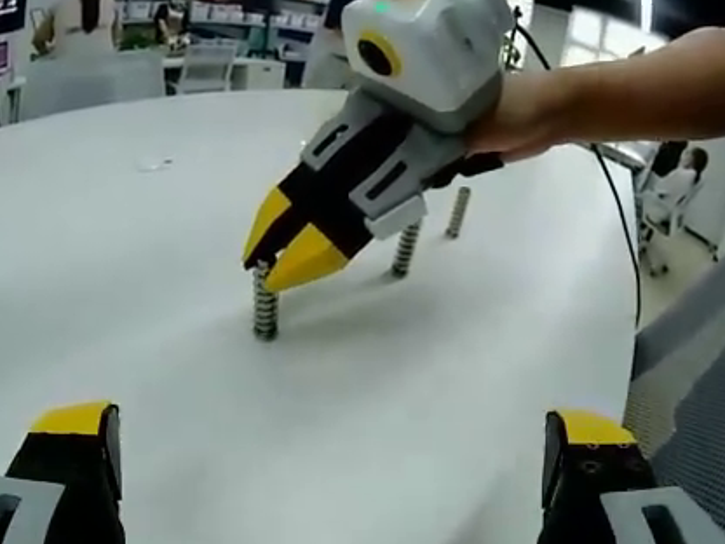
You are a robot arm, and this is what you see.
Operator: Give me the depth of the surface at (460, 238).
Robot: It's 0.403 m away.
Operator: What's the depth to the surface at (300, 433)?
Robot: Maybe 0.178 m.
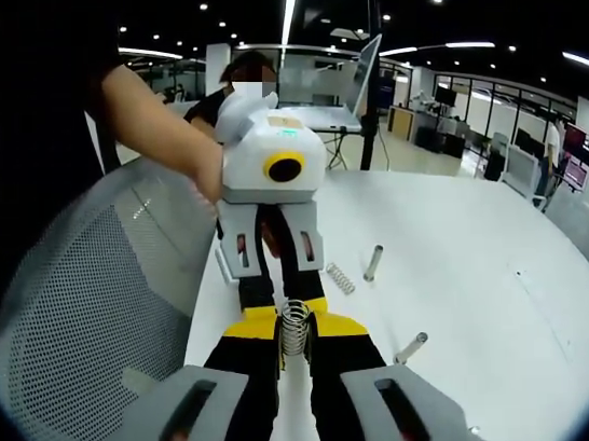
Operator: Give me the depth of the surface at (259, 136).
Robot: It's 0.132 m away.
Operator: What's the depth to the surface at (121, 207)?
Robot: Maybe 0.212 m.
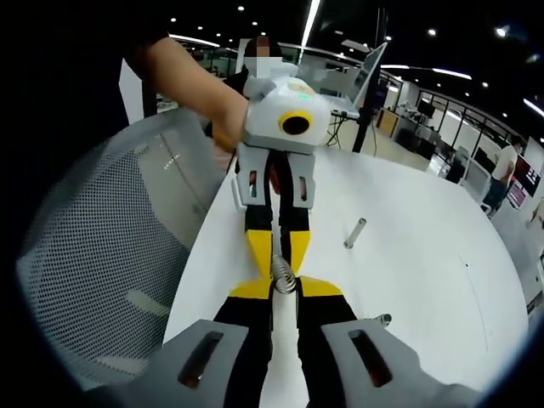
Operator: Give me the depth of the surface at (178, 252).
Robot: It's 0.226 m away.
Operator: What's the depth to the surface at (205, 63)?
Robot: Maybe 3.935 m.
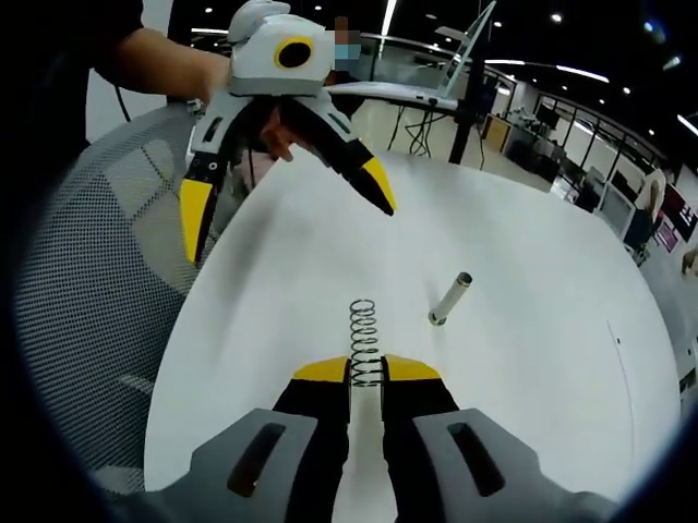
Operator: Give me the depth of the surface at (459, 292).
Robot: It's 0.166 m away.
Operator: What's the depth to the surface at (520, 168)?
Robot: Maybe 3.529 m.
